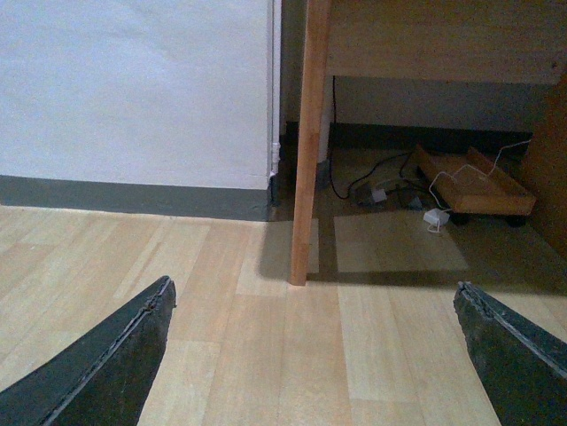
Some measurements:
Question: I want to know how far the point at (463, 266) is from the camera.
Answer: 939 mm

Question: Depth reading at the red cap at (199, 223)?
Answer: No red cap in this image

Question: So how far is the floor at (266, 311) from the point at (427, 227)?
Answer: 599 mm

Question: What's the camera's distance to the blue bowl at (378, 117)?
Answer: Not visible

